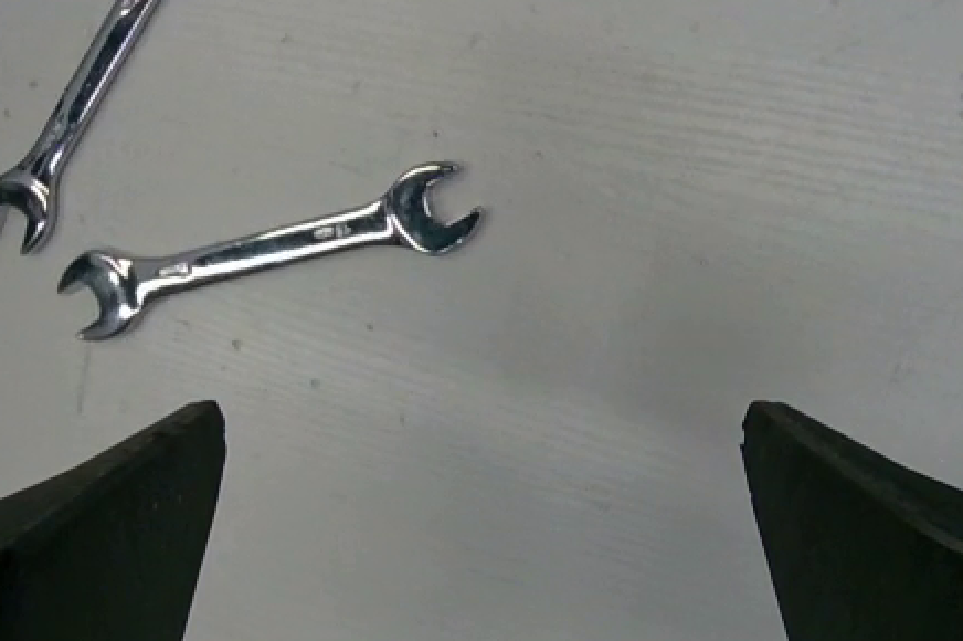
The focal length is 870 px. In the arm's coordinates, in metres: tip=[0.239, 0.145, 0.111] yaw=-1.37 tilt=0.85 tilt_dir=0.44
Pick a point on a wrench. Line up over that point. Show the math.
Wrench: pixel (25, 186)
Going straight down, the gripper lands at: (585, 358)
Offset right in the picture ≈ -0.203 m
Offset up in the picture ≈ 0.060 m
Picture right, in the arm's axes = (cos(yaw), sin(yaw)) = (cos(-1.37), sin(-1.37)) = (0.199, -0.980)
Picture up, in the arm's axes = (-sin(yaw), cos(yaw)) = (0.980, 0.199)
Move = offset right × picture right + offset up × picture up = -0.203 × (0.199, -0.980) + 0.060 × (0.980, 0.199) = (0.018, 0.211) m
Goal = tip + move = (0.239, 0.145) + (0.018, 0.211) = (0.257, 0.356) m
Distance to move = √(0.018² + 0.211²) = 0.212 m
Lined up to begin with (within 0.02 m)? 0.212 ≥ 0.02, so no
